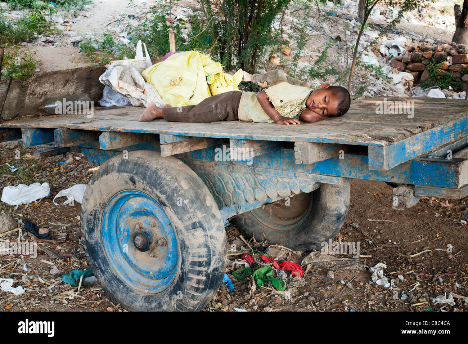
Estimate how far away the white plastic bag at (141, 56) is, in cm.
468.4
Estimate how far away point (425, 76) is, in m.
9.742
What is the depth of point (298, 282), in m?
3.391
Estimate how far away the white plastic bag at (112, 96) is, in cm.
455.9
